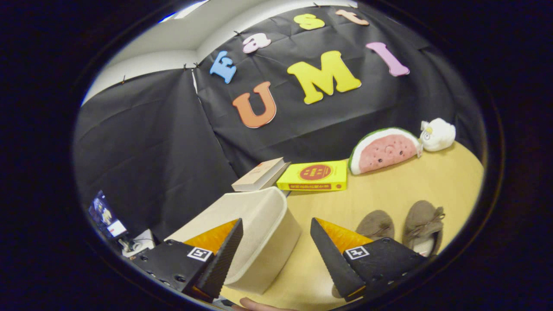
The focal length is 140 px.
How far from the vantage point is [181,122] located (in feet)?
2.994

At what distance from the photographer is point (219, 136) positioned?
3.493 feet

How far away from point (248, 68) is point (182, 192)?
1156 millimetres

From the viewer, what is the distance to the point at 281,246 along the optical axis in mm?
217

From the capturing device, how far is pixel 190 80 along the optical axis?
0.992 meters

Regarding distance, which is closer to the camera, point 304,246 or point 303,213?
point 304,246

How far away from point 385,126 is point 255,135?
2.758 feet

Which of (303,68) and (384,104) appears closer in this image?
(384,104)

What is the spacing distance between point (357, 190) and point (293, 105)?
0.644m

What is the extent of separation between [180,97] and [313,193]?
1.396 metres

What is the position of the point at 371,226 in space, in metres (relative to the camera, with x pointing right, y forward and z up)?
(0.204, 0.223, -0.175)

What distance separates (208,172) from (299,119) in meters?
0.798

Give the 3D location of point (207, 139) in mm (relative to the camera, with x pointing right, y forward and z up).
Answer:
(-601, 1028, 172)

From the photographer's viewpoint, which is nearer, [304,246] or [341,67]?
[304,246]

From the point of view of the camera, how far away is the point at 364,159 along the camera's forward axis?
1.445 ft

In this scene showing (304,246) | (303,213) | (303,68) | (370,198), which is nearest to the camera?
(304,246)

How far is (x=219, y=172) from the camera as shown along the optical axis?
3.370 ft

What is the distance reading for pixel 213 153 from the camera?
1.037 metres

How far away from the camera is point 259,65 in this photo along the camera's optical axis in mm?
755

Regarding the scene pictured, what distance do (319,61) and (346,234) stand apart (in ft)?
2.989

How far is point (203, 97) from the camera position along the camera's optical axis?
3.352ft

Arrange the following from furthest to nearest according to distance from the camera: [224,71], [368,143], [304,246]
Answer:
[224,71] → [368,143] → [304,246]

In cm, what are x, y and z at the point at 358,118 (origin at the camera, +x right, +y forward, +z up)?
(43.3, 65.9, 25.2)
